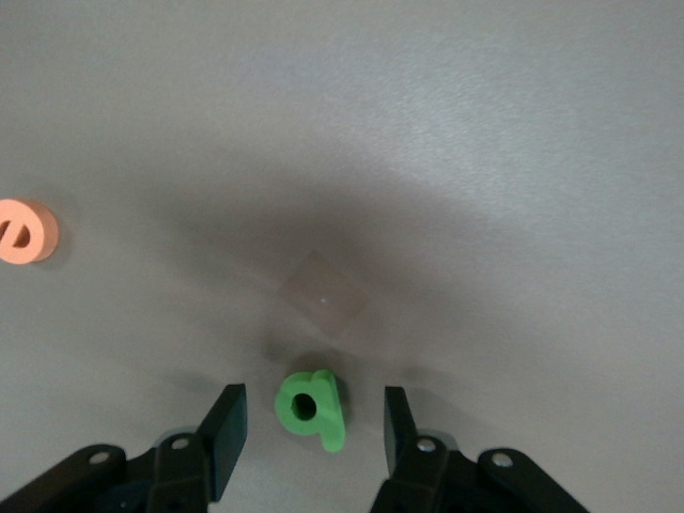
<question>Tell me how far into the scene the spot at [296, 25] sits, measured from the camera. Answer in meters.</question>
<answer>Estimated at 0.143 m.</answer>
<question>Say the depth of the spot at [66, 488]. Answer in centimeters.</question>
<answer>About 9.7 cm.</answer>
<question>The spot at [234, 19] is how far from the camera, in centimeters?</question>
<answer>About 14.4 cm.</answer>
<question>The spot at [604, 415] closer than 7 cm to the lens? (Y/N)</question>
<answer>N</answer>
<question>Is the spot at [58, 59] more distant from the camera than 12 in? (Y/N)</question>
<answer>N</answer>
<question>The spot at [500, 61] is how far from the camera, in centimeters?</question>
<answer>13.9 cm or so.</answer>
